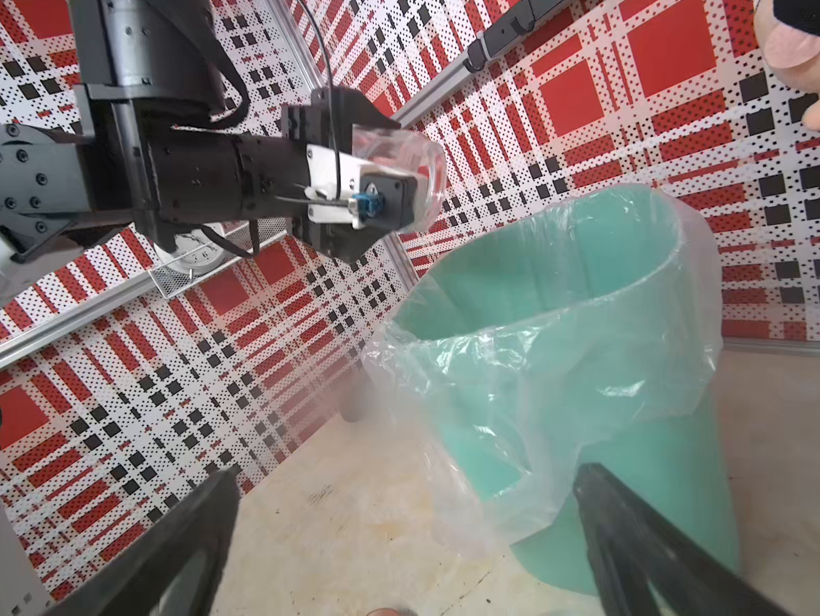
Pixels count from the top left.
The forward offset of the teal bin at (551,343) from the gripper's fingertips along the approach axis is 9cm.
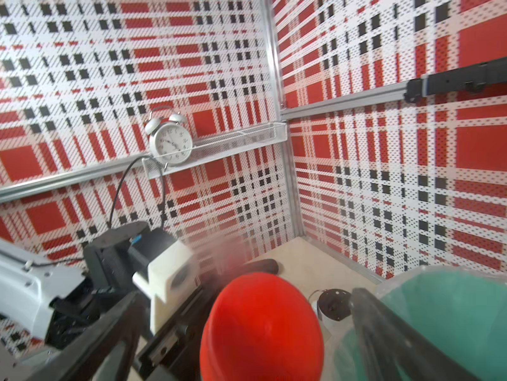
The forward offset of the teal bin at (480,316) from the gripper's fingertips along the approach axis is 9cm.
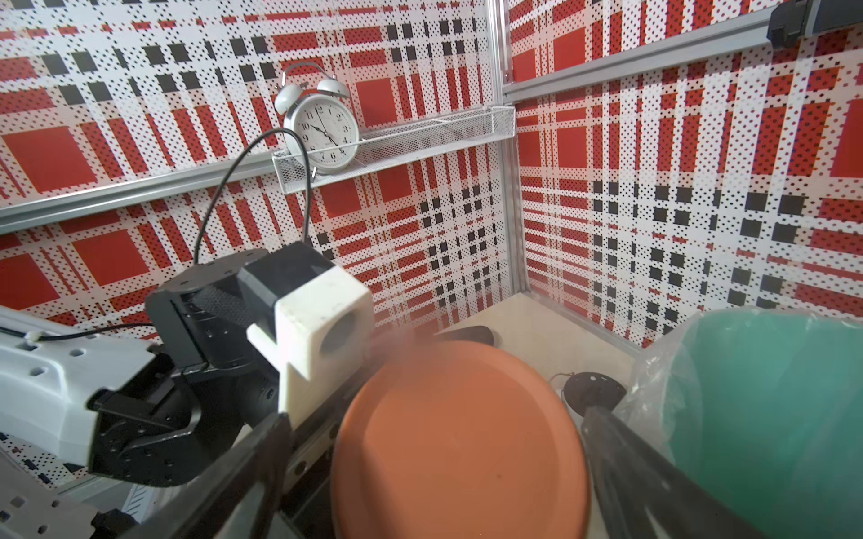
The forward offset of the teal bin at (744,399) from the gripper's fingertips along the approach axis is 11cm.
